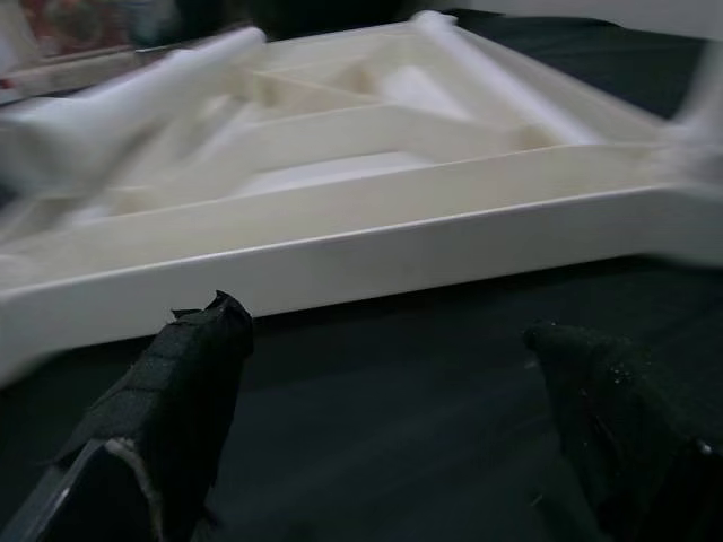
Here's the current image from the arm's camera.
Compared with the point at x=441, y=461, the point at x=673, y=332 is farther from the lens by 3 cm.
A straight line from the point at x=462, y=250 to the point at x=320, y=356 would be 7 cm long.
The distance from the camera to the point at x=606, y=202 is 17 cm.
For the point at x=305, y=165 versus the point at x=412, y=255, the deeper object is the point at x=305, y=165.
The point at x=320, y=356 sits 17 cm from the camera.
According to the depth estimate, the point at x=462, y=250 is 17 cm from the camera.
